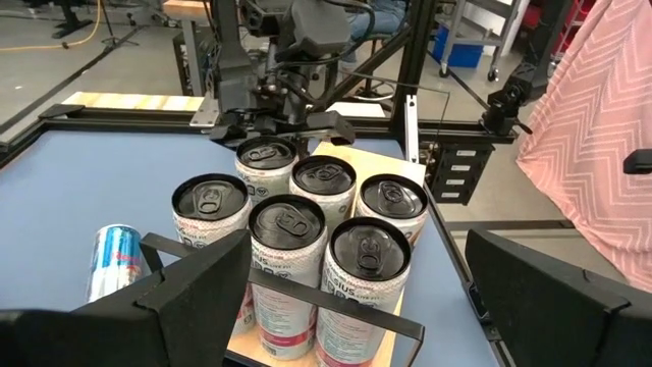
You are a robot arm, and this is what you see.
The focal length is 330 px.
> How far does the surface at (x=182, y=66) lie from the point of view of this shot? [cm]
roughly 282.9 cm
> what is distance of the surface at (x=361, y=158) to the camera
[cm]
roughly 60.5 cm
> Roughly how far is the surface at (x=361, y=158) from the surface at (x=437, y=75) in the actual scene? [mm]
roughly 3583 mm
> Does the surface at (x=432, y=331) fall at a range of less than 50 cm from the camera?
yes
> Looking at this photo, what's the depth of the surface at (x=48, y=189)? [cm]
roughly 52.4 cm
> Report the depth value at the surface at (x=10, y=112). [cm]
roughly 234.9 cm
